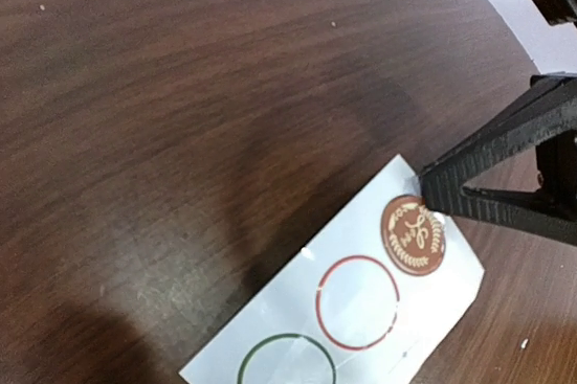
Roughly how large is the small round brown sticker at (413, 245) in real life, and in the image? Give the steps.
Real size ~ 3.0 cm
Opposite edges: (413, 196), (413, 274)
Size in pixels = 274 - 196 = 78 px
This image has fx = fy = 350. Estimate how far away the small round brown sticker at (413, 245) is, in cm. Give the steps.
Depth = focal length * real size / size in pixels = 350 * 3.0 / 78 = 13.5 cm
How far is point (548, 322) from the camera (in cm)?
21.6
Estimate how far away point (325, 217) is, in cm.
13.7
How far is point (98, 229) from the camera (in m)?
0.091
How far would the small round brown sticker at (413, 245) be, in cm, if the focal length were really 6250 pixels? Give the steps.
Depth = focal length * real size / size in pixels = 6250 * 3.0 / 78 = 240.4 cm
